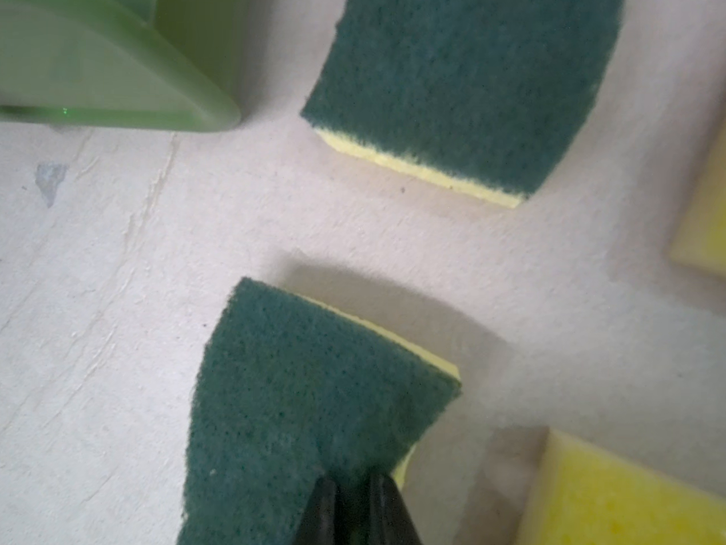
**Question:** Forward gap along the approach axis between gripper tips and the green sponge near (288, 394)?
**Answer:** 1.9 centimeters.

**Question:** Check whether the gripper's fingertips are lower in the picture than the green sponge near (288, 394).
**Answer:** Yes.

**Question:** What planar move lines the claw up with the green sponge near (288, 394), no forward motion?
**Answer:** Left 1.9 centimeters / up 1.7 centimeters.

